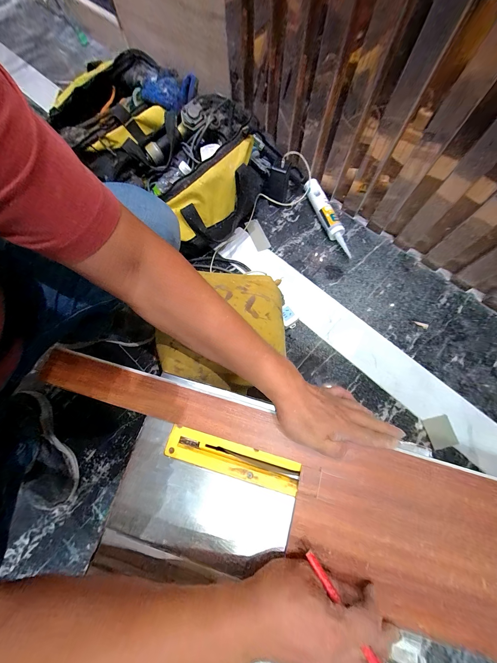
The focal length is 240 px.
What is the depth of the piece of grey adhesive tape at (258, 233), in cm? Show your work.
Endpoints: (250, 221), (265, 250)
Physical size ~ 10.7 cm
Size in pixels = sqrt((265 - 250)**2 + (250 - 221)**2) = 33 px
Distance = focal length * physical size / size in pixels = 240 * 10.7 / 33 = 77.8 cm
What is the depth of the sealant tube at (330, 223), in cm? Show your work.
Endpoints: (306, 181), (350, 258)
Physical size ~ 28.9 cm
Size in pixels = sqrt((350 - 306)**2 + (258 - 181)**2) = 89 px
Distance = focal length * physical size / size in pixels = 240 * 28.9 / 89 = 77.9 cm
